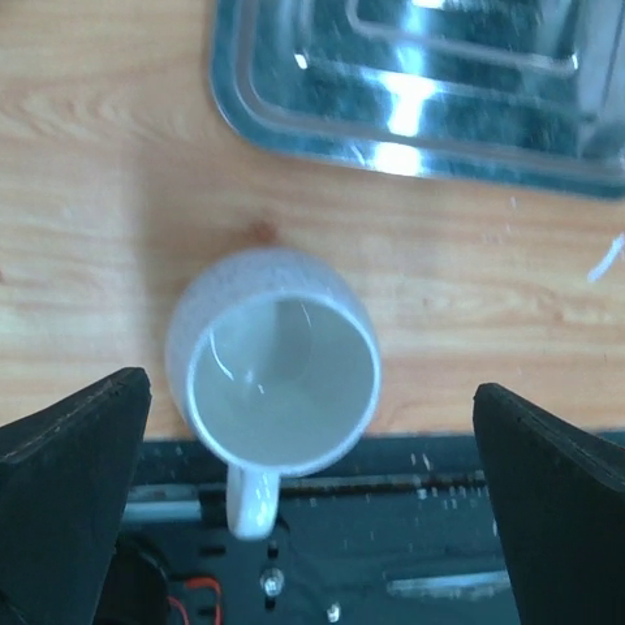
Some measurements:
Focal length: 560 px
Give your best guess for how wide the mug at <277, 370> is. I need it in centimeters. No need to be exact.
about 8 centimeters
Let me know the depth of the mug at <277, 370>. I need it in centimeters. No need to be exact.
about 30 centimeters
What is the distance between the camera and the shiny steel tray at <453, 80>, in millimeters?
about 294 millimeters
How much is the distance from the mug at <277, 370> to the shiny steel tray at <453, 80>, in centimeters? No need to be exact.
about 18 centimeters
